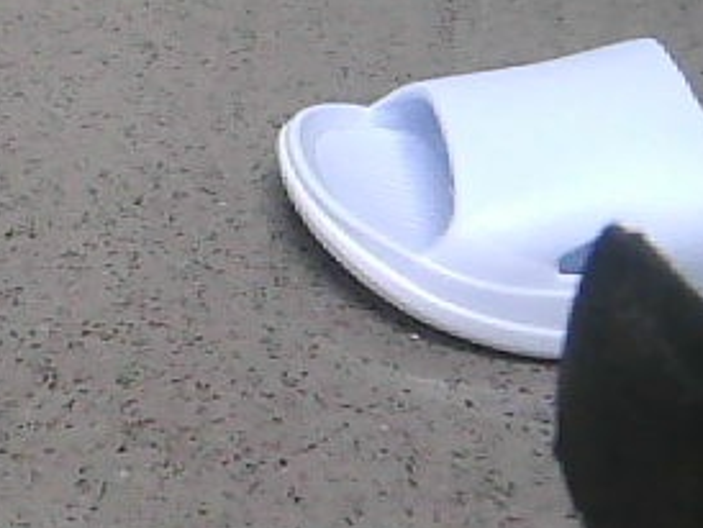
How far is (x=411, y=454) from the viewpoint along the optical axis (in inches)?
13.51

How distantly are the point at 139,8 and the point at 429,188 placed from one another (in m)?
0.17

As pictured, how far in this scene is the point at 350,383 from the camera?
0.36 m

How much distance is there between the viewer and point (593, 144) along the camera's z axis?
377mm

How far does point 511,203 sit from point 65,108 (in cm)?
16.9

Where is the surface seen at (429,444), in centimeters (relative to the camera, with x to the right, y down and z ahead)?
(2.0, 4.6, 34.7)

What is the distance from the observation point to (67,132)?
432 mm

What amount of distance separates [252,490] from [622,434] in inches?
9.12

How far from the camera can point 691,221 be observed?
36.4 centimetres

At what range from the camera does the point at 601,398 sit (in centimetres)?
10.5

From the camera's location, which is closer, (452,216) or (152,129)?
(452,216)

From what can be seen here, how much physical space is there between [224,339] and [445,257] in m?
0.07

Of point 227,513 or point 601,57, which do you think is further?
point 601,57

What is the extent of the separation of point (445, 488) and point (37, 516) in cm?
10.2

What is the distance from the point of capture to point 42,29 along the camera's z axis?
19.12 inches

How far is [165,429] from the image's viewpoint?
0.34 meters

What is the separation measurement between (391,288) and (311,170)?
0.148ft

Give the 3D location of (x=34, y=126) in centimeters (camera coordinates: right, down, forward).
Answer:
(-11.1, -4.7, 43.2)

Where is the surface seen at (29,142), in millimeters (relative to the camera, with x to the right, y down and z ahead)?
(-111, -41, 425)

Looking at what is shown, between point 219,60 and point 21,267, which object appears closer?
point 21,267

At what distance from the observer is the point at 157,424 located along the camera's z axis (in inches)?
13.25

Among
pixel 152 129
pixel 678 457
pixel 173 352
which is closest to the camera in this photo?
pixel 678 457

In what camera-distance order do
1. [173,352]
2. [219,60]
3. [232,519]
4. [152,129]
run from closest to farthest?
[232,519], [173,352], [152,129], [219,60]
